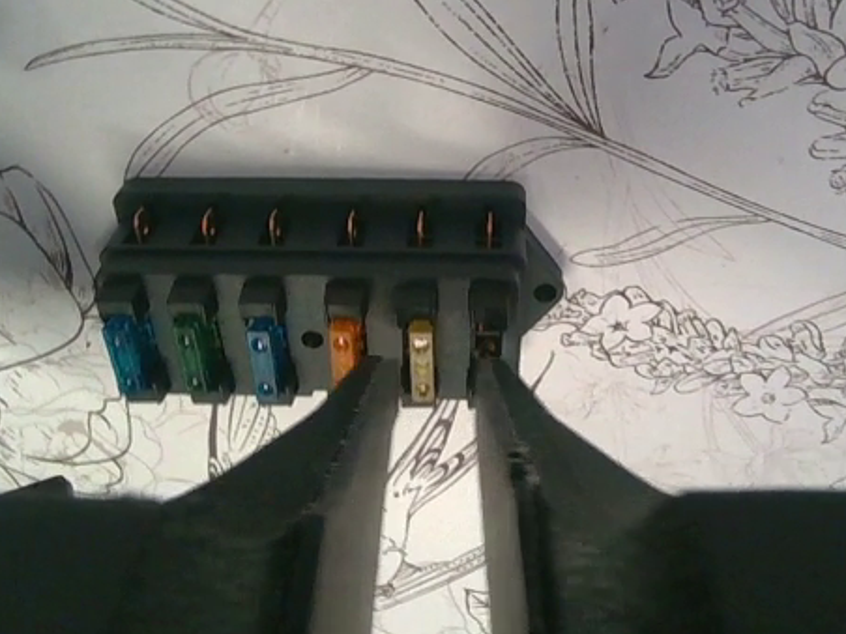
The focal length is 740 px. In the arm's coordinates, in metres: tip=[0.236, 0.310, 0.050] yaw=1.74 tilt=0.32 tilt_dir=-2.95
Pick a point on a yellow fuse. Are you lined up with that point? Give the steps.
Yellow fuse: pixel (422, 331)
Going straight down, the gripper lands at: (418, 360)
Gap right in the picture ≈ 0.001 m
Gap up in the picture ≈ 0.007 m
Picture right, in the arm's axes = (cos(yaw), sin(yaw)) = (cos(1.74), sin(1.74)) = (-0.168, 0.986)
Picture up, in the arm's axes = (-sin(yaw), cos(yaw)) = (-0.986, -0.168)
Move = gap right × picture right + gap up × picture up = 0.001 × (-0.168, 0.986) + 0.007 × (-0.986, -0.168) = (-0.007, 0.000) m
Goal = tip + move = (0.236, 0.310) + (-0.007, 0.000) = (0.229, 0.310) m
Distance to move = √((-0.007)² + 0.000²) = 0.007 m
Lined up (within 0.02 m)? 0.007 < 0.02, so yes
